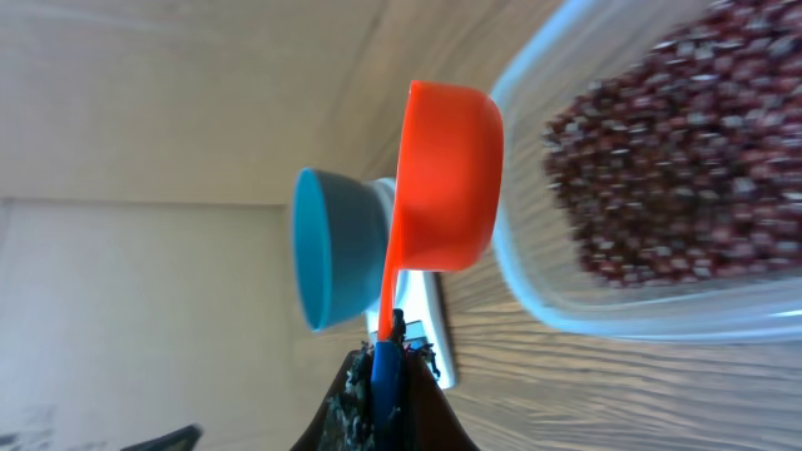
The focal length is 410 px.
Q1. Which side would I find the scale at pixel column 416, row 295 on relative to my fingers, left or right?
A1. right

Q2. how much further forward from the gripper tips to the scale
I need it in inches. Roughly is fine. Just the number.
A2. 10

